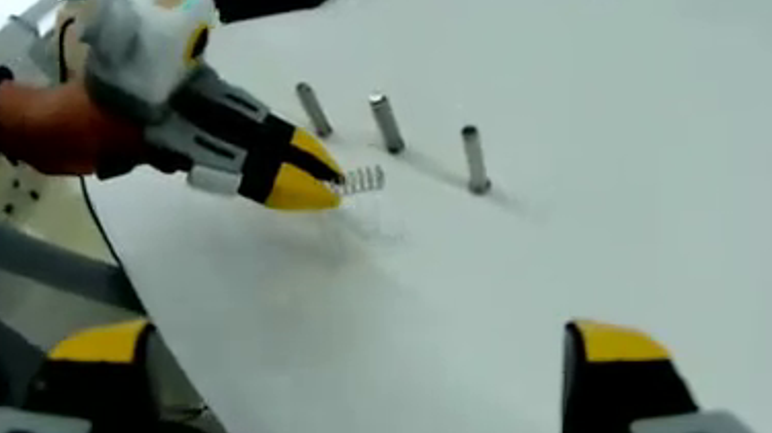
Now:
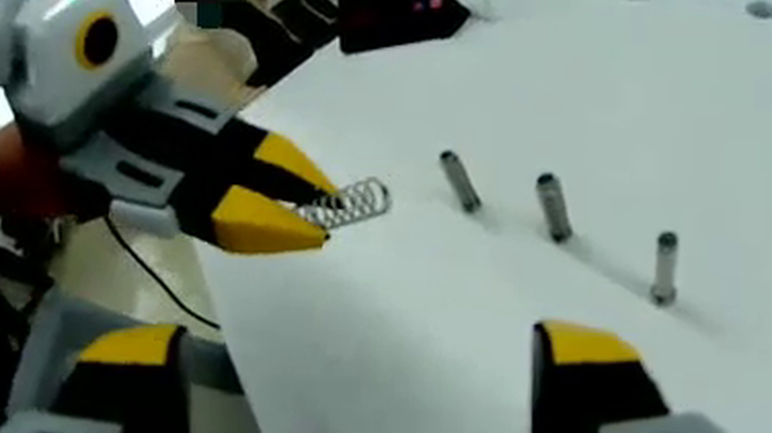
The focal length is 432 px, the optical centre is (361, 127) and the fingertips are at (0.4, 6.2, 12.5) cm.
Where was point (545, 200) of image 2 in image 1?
[379, 118]
